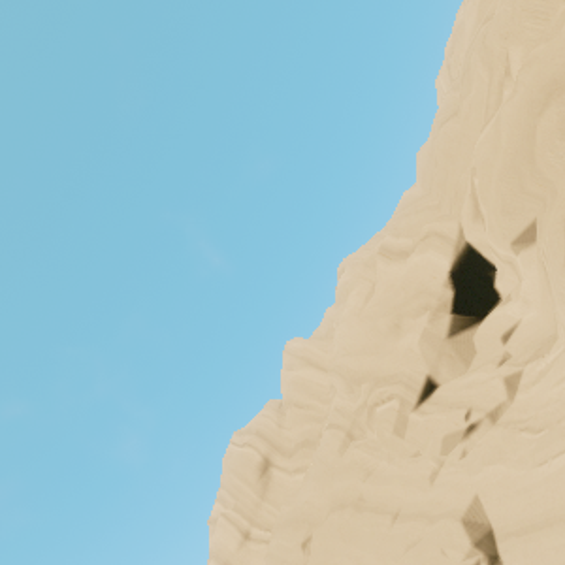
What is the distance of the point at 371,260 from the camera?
21140mm

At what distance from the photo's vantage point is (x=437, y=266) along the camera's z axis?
1846 cm

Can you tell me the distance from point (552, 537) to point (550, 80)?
9.83 m

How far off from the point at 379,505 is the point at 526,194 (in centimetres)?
951

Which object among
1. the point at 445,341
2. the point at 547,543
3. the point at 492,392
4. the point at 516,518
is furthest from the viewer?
the point at 445,341

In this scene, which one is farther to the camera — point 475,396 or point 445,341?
point 445,341

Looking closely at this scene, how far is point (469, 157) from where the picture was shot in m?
17.9

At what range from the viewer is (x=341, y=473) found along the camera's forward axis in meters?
19.3

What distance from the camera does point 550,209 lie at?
13.6 metres

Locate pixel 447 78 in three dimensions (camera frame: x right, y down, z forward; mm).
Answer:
(6679, -7769, 24982)

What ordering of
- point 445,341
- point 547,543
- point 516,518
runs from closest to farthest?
point 547,543, point 516,518, point 445,341

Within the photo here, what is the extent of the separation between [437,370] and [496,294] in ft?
9.33

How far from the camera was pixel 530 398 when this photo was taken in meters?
15.0

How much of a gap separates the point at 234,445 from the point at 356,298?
11111 millimetres

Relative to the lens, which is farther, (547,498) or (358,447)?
(358,447)

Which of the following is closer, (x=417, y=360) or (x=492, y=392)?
(x=492, y=392)

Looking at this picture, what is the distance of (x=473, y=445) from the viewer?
15753mm

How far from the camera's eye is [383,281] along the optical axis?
66.5 feet

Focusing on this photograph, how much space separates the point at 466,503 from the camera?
1443 cm

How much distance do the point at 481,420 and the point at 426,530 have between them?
333 centimetres

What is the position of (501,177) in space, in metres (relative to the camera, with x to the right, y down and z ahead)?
(5.50, -2.47, 15.07)

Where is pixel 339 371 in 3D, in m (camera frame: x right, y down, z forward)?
(2.13, 3.27, 21.00)

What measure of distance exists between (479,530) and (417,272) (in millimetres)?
8260
